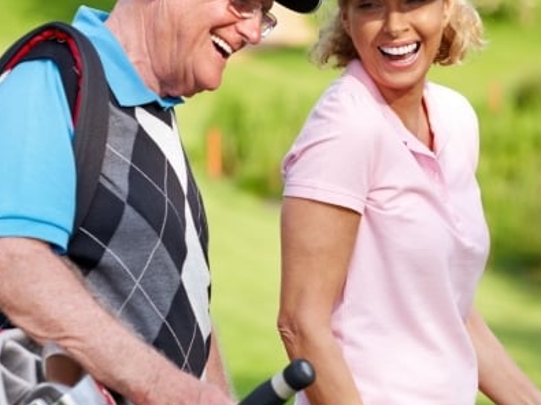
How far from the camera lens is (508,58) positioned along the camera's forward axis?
113 ft

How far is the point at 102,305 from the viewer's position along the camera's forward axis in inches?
101

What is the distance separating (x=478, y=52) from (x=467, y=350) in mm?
635

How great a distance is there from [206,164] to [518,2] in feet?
69.7

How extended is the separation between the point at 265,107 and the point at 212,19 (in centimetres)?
1672

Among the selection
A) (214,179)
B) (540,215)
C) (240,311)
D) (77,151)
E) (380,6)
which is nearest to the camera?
(77,151)

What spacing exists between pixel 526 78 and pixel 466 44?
22211 mm

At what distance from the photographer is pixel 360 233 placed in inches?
117

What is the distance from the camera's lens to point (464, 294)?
3.11 metres

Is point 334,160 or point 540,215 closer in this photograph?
point 334,160

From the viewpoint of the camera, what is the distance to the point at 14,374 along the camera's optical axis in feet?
7.70

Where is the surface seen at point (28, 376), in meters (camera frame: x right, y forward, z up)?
(-0.31, 2.36, -0.23)

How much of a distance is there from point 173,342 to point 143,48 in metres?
0.47

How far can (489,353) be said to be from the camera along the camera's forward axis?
3330 millimetres

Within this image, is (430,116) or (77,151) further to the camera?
(430,116)

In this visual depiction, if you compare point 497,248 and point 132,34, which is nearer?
point 132,34

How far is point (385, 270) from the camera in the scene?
298 cm

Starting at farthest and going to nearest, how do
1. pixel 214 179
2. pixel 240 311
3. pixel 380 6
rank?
pixel 214 179 → pixel 240 311 → pixel 380 6

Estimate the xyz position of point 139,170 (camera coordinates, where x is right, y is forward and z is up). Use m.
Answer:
(-0.19, 2.69, 0.05)

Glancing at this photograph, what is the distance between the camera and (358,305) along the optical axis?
2.98m

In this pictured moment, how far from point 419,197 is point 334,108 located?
0.21 meters

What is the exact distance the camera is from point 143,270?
8.82 ft

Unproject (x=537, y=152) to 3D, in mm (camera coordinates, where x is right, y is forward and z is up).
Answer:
(2801, 18647, 522)
